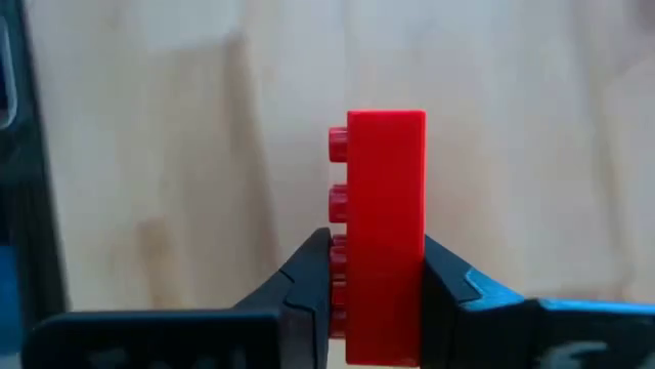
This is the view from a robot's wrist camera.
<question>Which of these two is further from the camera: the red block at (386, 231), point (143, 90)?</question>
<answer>point (143, 90)</answer>
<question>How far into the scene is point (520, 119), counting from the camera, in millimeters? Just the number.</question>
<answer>124</answer>
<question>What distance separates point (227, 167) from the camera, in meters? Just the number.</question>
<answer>0.134</answer>
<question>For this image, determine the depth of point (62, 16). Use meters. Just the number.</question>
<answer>0.141</answer>
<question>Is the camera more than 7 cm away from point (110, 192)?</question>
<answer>yes</answer>
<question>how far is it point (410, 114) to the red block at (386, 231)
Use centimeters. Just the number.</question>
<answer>2.9</answer>
